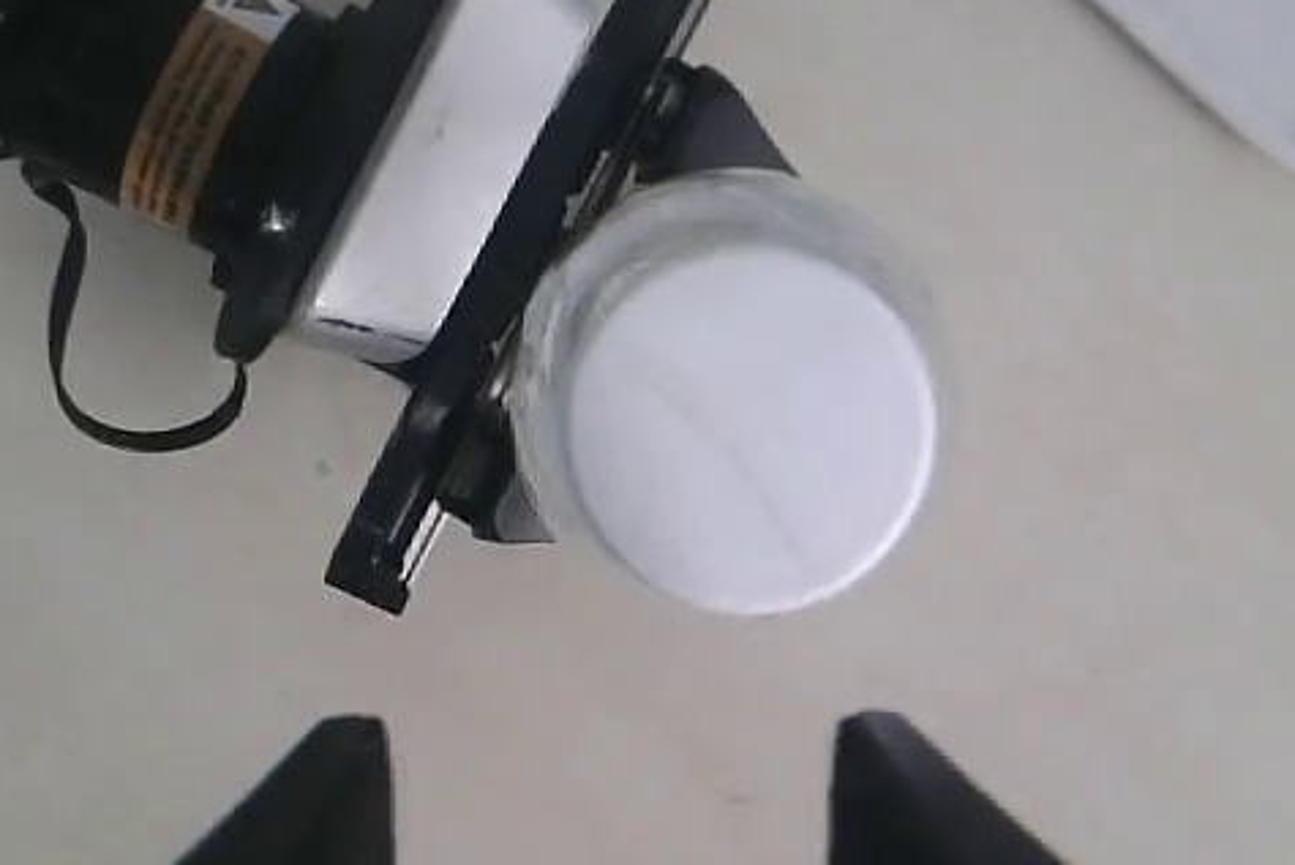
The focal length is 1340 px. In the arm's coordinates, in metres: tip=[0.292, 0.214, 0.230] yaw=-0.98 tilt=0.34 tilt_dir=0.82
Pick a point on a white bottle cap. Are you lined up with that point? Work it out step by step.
White bottle cap: pixel (748, 399)
Where the gripper would land: (660, 534)
Error right in the image ≈ 0.012 m
Error up in the image ≈ 0.038 m
Image right, in the arm's axes = (cos(yaw), sin(yaw)) = (cos(-0.98), sin(-0.98)) = (0.557, -0.830)
Image up, in the arm's axes = (-sin(yaw), cos(yaw)) = (0.830, 0.557)
Move = error right · image right + error up · image up = 0.012 · (0.557, -0.830) + 0.038 · (0.830, 0.557) = (0.038, 0.011) m
New position = tip + move = (0.292, 0.214) + (0.038, 0.011) = (0.330, 0.225) m
Distance to move = √(0.038² + 0.011²) = 0.040 m
Lined up (within 0.02 m)? 0.040 ≥ 0.02, so no
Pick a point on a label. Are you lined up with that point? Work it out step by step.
Label: pixel (238, 23)
Where the gripper would land: (660, 534)
Error right in the image ≈ -0.089 m
Error up in the image ≈ 0.114 m
Image right, in the arm's axes = (cos(yaw), sin(yaw)) = (cos(-0.98), sin(-0.98)) = (0.557, -0.830)
Image up, in the arm's axes = (-sin(yaw), cos(yaw)) = (0.830, 0.557)
Move = error right · image right + error up · image up = -0.089 · (0.557, -0.830) + 0.114 · (0.830, 0.557) = (0.045, 0.137) m
New position = tip + move = (0.292, 0.214) + (0.045, 0.137) = (0.337, 0.351) m
Distance to move = √(0.045² + 0.137²) = 0.144 m
Lined up (within 0.02 m)? 0.144 ≥ 0.02, so no
